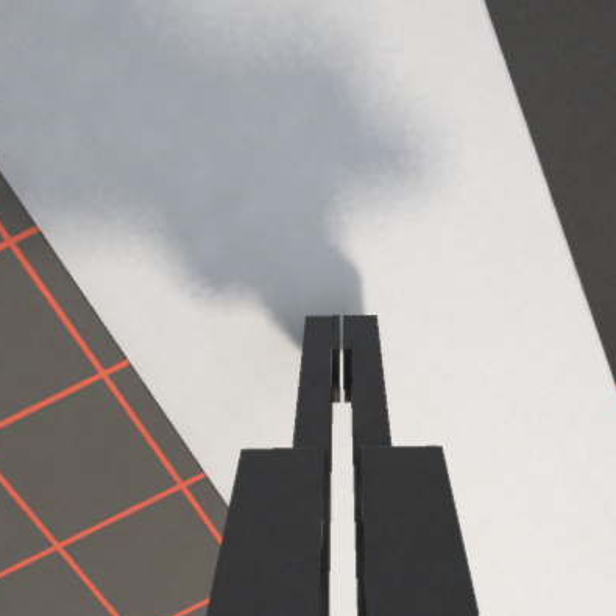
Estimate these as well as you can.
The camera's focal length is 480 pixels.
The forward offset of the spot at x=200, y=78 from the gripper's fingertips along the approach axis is 2.9 centimetres.
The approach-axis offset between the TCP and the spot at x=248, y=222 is 1.7 centimetres.
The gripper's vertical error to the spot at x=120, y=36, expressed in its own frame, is 9.2 centimetres up.
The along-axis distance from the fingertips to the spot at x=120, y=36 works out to 3.0 centimetres.
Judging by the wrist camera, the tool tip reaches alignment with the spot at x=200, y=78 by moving up.
